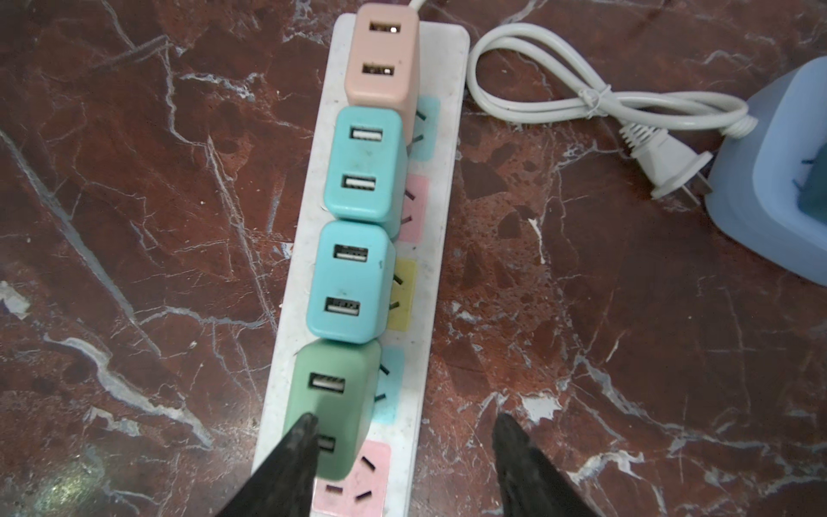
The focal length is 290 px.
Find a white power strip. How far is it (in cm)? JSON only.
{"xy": [443, 40], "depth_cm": 16.3}
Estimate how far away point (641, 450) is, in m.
0.163
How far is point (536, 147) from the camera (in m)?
0.184
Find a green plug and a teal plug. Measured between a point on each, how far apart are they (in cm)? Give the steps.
Green plug: pixel (337, 369), depth ≈ 10.1 cm
Teal plug: pixel (368, 153), depth ≈ 10.8 cm
Offset across the image ≈ 7.3 cm
Depth offset = 10.8 − 10.1 = 0.7 cm
Distance = √(offset across the image² + depth offset²) = √(7.3² + 0.7²) = 7.3 cm
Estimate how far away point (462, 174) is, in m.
0.185
